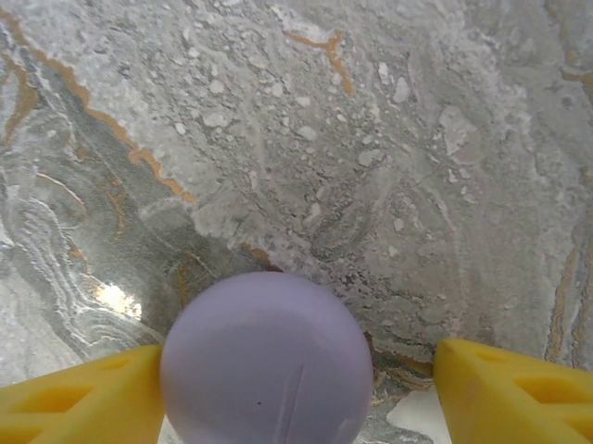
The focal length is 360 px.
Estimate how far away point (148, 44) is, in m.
0.086
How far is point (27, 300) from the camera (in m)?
0.098
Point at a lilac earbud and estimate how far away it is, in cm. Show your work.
Position in the image: (266, 364)
Opposite edges: (162, 357), (370, 357)
Apparent span = 370 - 162 = 208 px
Physical span ≈ 4.6 cm
Distance from the camera = focal length · physical span / apparent span = 360 · 4.6 / 208 = 8.0 cm
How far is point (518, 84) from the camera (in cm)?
8.4
